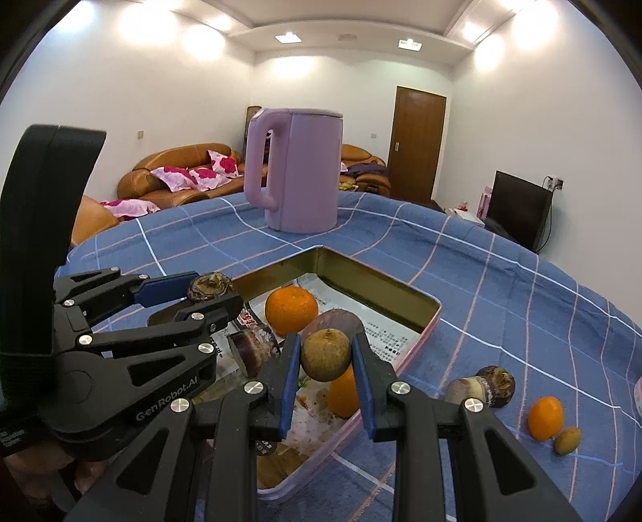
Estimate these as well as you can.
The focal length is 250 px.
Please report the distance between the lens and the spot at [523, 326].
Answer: 24cm
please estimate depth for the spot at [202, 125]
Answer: 268cm
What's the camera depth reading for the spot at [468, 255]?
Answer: 34cm
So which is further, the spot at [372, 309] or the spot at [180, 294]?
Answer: the spot at [372, 309]
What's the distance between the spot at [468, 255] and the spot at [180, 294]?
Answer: 38cm
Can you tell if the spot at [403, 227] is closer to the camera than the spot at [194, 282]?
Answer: no
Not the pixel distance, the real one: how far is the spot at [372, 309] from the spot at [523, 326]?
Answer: 21cm
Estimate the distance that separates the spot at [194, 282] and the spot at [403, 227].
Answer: 35cm
